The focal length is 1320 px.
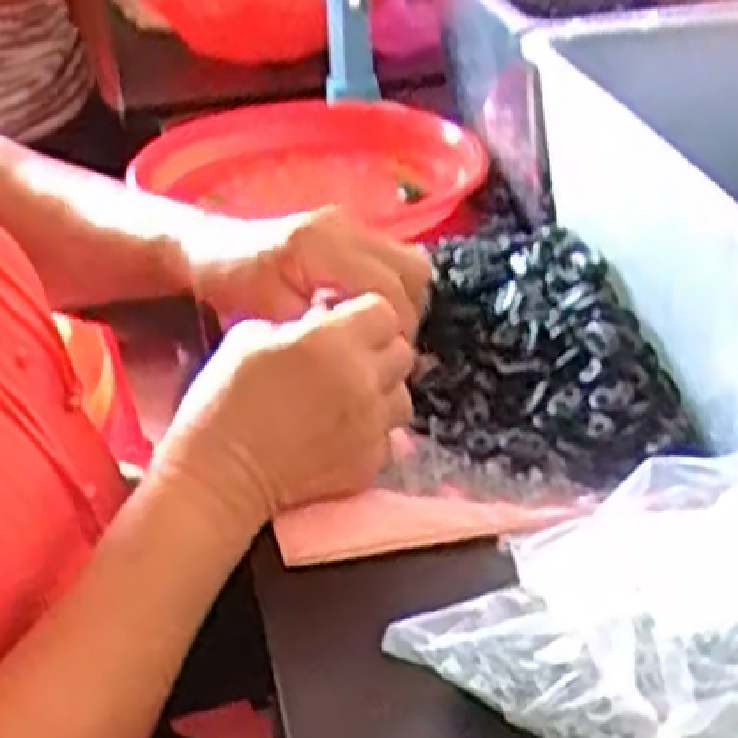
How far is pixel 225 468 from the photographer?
55.1cm

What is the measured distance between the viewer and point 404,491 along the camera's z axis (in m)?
0.61

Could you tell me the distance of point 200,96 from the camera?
117.9 centimetres

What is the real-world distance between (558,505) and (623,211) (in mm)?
211

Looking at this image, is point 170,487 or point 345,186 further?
point 345,186

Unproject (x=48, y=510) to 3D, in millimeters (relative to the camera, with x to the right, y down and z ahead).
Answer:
(-144, 64, 587)

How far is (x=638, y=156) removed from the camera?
730 mm

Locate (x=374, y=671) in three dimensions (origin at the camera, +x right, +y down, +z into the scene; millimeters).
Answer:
(2, 113, 485)

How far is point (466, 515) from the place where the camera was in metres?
0.59

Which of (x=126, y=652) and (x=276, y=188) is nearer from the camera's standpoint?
(x=126, y=652)

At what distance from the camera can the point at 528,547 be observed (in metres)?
0.52

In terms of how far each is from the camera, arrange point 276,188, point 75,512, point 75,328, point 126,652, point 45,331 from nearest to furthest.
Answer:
point 126,652 → point 75,512 → point 45,331 → point 276,188 → point 75,328

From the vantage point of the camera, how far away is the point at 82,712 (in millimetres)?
496

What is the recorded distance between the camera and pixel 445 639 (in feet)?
1.57

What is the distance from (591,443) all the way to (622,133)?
201mm

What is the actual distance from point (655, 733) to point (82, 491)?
1.006 feet

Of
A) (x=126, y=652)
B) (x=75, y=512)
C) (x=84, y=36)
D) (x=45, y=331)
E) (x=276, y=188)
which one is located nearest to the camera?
(x=126, y=652)

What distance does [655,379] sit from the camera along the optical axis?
0.62 metres

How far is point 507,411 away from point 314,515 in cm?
11.2

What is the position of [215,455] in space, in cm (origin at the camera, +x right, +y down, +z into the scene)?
(-6.4, 3.6, 54.8)

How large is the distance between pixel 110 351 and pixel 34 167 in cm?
101.8

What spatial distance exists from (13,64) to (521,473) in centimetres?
113.5

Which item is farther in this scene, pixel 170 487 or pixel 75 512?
pixel 75 512
